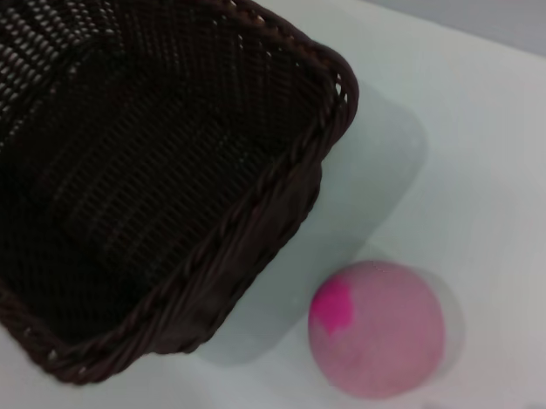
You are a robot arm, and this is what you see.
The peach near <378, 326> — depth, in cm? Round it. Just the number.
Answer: 37
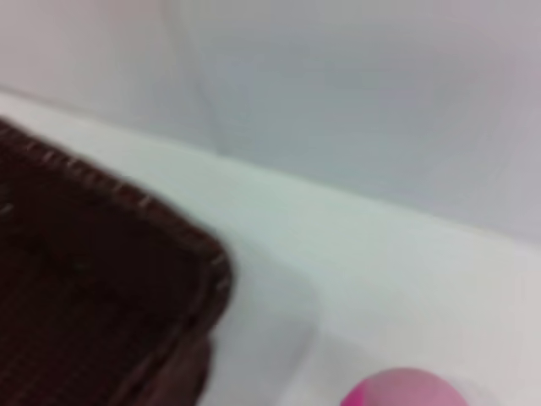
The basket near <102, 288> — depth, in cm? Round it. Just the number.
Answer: 42
